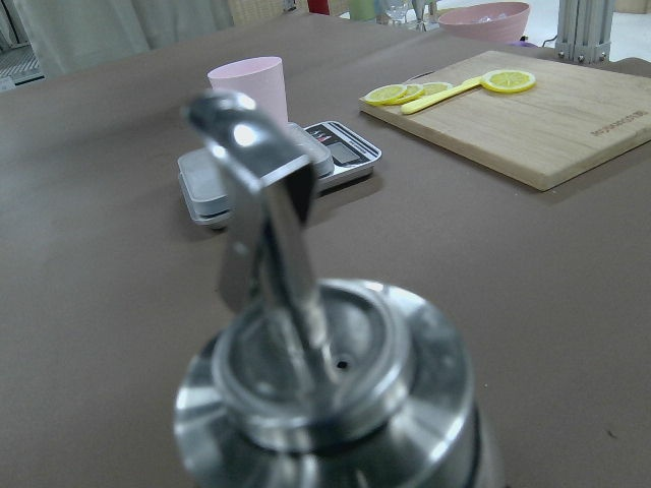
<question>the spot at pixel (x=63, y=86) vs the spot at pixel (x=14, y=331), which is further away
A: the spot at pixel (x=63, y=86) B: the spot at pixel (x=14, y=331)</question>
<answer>A</answer>
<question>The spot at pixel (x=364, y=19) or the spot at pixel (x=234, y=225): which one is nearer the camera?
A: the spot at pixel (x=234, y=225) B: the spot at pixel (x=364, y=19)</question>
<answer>A</answer>
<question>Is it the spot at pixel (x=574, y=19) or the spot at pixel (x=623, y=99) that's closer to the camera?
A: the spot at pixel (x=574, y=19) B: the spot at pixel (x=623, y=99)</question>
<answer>B</answer>
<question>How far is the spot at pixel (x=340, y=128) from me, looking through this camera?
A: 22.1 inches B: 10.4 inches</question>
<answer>A</answer>
